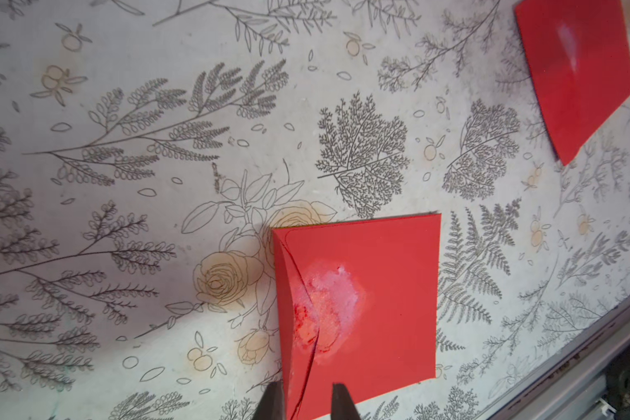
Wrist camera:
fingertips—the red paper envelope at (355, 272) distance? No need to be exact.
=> 75 millimetres
